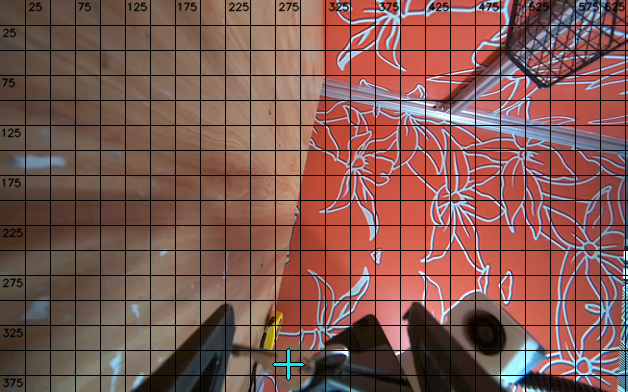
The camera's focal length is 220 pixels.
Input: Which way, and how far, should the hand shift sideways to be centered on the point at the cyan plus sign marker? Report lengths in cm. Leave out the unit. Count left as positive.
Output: +1.3
